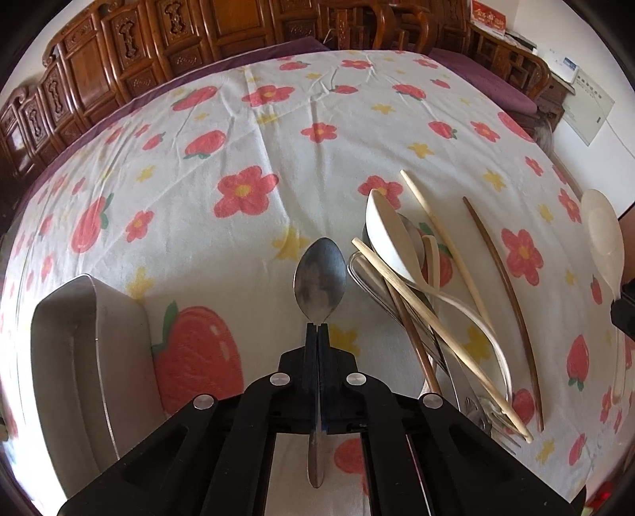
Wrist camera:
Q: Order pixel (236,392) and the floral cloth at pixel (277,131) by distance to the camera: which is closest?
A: Pixel (236,392).
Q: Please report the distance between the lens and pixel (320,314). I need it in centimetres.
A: 13.7 cm.
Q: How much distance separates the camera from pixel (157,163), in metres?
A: 0.215 m.
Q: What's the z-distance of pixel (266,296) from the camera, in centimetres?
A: 15.1 cm.
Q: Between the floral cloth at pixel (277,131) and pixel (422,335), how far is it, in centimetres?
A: 22.4 cm.
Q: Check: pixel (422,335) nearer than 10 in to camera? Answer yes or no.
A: Yes.
